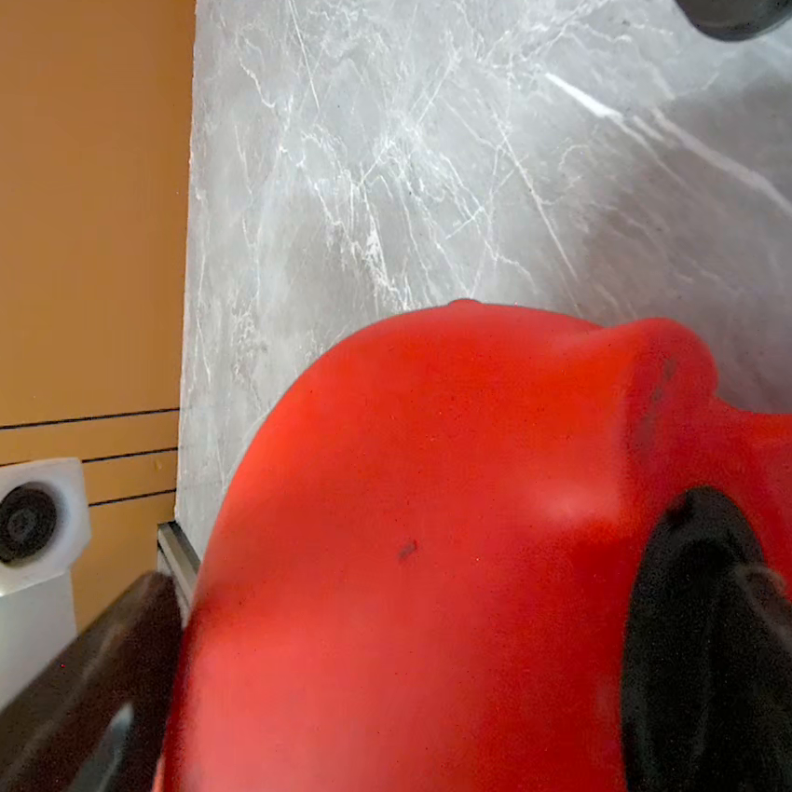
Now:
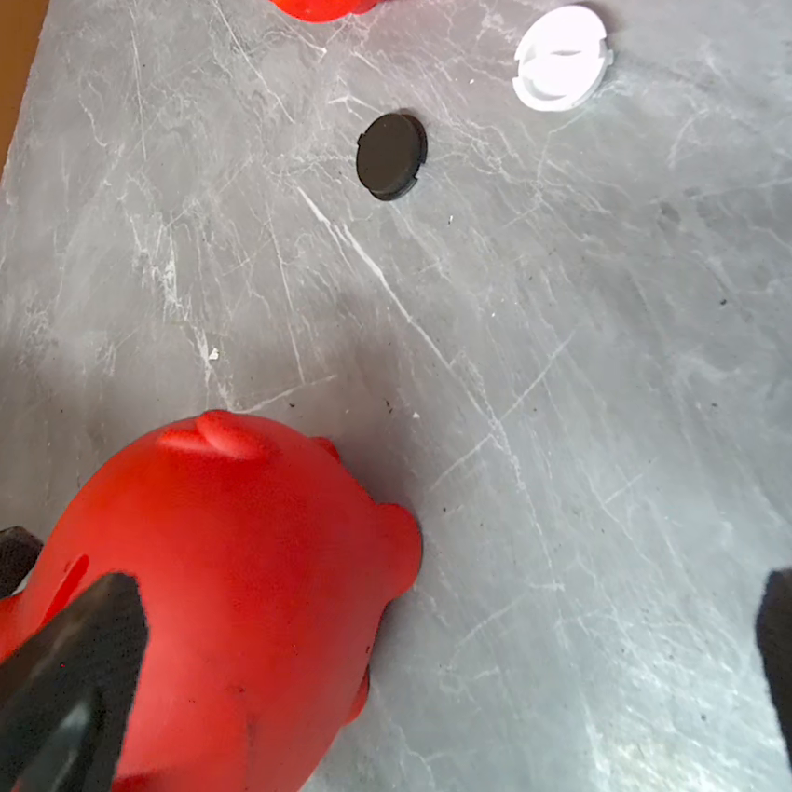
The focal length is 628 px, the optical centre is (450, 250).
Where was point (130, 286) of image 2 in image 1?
[330, 272]
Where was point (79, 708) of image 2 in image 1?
on the gripper
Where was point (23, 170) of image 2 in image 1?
[205, 160]
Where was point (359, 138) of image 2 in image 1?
out of view
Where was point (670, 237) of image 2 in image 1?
out of view
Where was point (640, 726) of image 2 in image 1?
out of view
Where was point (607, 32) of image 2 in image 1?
out of view
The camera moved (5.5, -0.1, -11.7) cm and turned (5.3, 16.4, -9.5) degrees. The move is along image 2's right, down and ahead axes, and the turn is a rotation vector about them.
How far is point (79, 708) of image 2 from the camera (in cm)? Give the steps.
Same point in image 1: it moves with the camera, so can't triangulate
Depth by eye: about 8.1 cm
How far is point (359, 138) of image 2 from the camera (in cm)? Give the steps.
Same point in image 1: out of view, so can't triangulate
Depth by eye: about 28.4 cm
